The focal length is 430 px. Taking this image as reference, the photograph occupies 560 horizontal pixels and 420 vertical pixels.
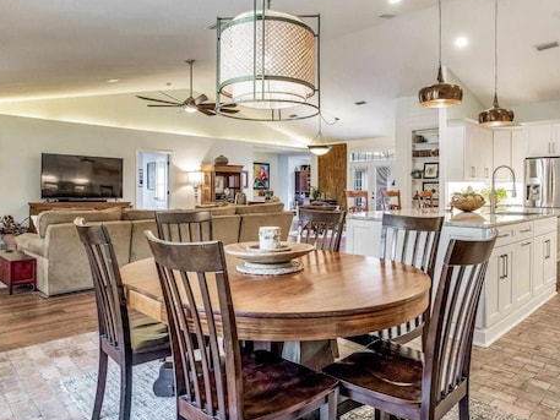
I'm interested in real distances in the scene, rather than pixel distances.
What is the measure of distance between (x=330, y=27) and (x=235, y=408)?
5084 millimetres

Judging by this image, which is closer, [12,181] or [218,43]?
[218,43]

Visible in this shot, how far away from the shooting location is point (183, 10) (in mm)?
3867

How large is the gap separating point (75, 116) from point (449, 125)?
7220 mm

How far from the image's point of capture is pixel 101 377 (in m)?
2.27

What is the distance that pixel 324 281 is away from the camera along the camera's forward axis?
1.77m

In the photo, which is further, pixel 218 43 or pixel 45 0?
pixel 45 0

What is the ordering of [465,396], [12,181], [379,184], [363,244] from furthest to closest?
[379,184]
[12,181]
[363,244]
[465,396]

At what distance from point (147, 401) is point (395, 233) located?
1.69 meters

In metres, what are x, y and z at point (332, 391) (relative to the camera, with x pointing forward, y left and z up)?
(1.55, -0.19, -0.66)

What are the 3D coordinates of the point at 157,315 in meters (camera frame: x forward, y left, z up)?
(1.65, 0.45, -0.39)

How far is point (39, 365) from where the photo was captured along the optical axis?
2969 mm

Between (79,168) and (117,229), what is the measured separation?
4.60m

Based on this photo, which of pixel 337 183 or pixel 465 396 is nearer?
pixel 465 396

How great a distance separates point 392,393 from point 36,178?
8.75 metres

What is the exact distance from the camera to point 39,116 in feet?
28.0

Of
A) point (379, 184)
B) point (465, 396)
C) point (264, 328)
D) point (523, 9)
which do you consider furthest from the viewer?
point (379, 184)

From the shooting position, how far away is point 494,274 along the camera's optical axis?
3.18 metres

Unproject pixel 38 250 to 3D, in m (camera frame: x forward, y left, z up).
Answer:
(4.83, 2.58, -0.43)

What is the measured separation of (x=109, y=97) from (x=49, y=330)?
268 inches

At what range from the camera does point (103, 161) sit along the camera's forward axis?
9.13 m

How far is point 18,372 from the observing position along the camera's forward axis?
9.39ft

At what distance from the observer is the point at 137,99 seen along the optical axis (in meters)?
9.49
